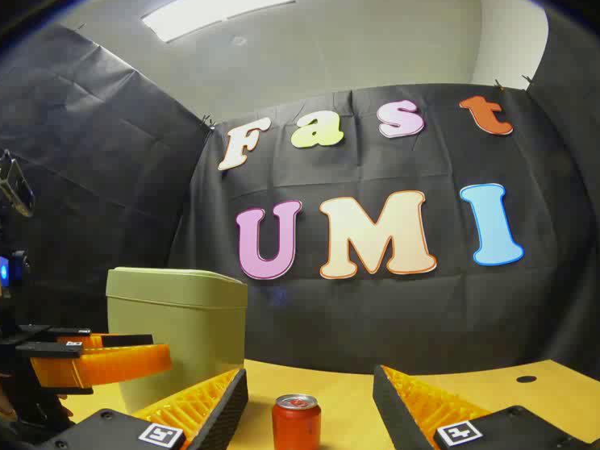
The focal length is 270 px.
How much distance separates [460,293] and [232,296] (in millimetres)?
636

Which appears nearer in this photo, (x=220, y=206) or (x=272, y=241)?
(x=272, y=241)

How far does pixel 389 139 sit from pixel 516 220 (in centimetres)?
58.9

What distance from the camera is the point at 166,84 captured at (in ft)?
5.232

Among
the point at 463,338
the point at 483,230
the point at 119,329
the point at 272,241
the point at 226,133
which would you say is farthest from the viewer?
the point at 226,133

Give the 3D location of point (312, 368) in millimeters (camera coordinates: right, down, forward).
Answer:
(38, 554, 754)

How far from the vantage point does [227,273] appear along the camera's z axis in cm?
104.9

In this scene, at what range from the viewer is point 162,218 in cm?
113.6

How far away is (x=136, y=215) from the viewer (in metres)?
0.967

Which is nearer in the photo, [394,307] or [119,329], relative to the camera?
[119,329]

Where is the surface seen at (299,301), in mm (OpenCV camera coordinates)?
(-3, 299, 855)

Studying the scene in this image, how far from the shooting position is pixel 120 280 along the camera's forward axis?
12.44 inches

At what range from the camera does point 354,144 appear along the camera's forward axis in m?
0.999

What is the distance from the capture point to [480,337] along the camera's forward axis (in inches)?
21.40

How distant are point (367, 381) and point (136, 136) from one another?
1423 millimetres

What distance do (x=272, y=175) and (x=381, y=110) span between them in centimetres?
59.8

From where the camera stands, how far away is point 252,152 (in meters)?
1.261
